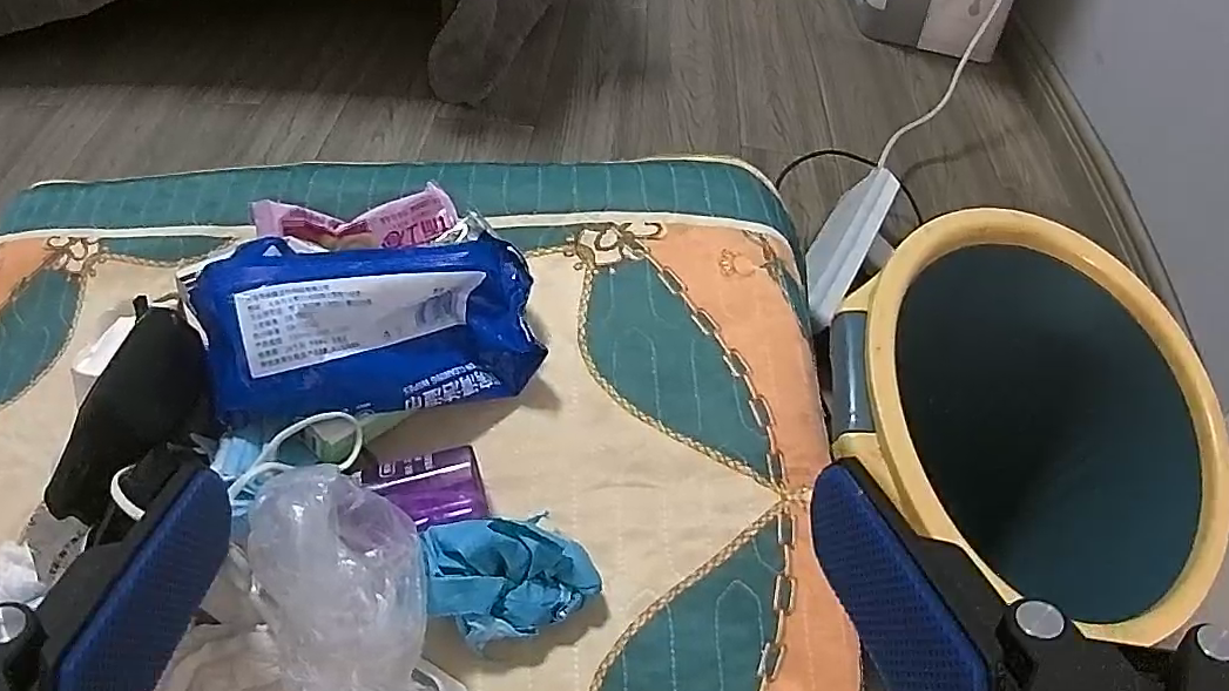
What is the distance between the blue wrapper seen at (383, 329) and the bin seen at (1028, 404), measured point to point?
[A] 69.5 in
[B] 17.1 in
[C] 34.5 in
[D] 140.2 in
Answer: [B]
How wide does the blue wrapper seen at (383, 329) measure?
[A] 2.7 in
[B] 4.7 in
Answer: [A]
Please compare the bin seen at (1028, 404) and the blue wrapper seen at (383, 329) and say which is nearer to the camera.
[A] the blue wrapper
[B] the bin
Answer: [A]
